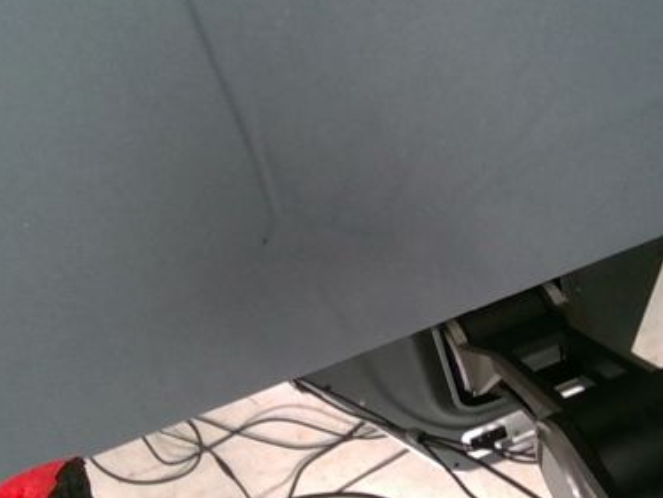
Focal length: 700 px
Question: The spot at (78, 404) — depth? I need it in cm. Just the number.
Answer: 29.1

Question: Give me the range from the camera to the spot at (240, 57). I need it in cm. Just the number.
Answer: 25.6

Question: Which object lies further away from the lens, the spot at (463, 341) or the spot at (54, 188)?
Answer: spot at (463, 341)

